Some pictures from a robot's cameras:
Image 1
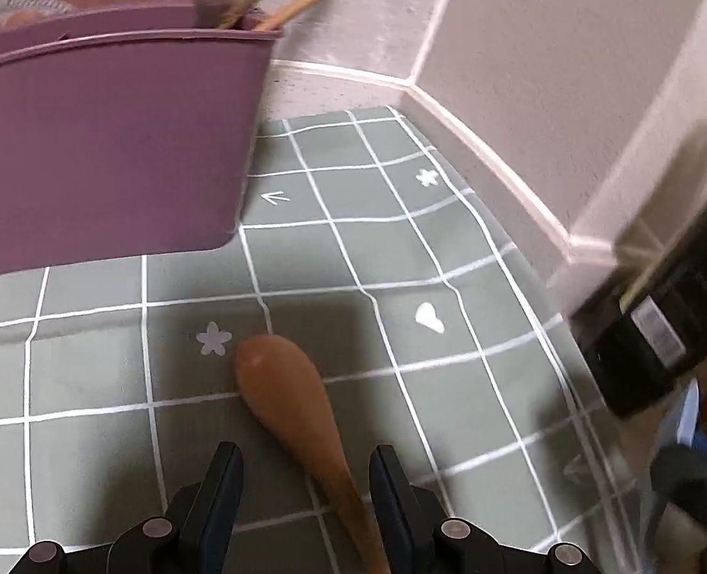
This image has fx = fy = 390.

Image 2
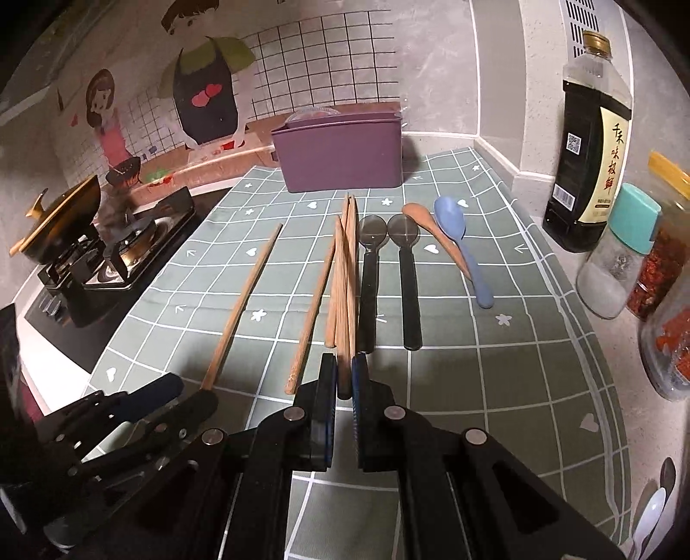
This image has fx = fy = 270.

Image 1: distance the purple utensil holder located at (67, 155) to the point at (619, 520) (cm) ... 29.0
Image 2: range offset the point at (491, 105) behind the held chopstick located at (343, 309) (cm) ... 10.5
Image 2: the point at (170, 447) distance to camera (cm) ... 9.5
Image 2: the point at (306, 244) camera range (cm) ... 28.5
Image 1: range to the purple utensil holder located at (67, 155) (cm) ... 11.2
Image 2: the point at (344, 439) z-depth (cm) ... 13.9
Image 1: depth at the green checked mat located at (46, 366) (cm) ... 11.1
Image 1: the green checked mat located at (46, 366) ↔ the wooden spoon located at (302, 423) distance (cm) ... 9.9
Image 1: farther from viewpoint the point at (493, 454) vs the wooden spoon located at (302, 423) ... point at (493, 454)
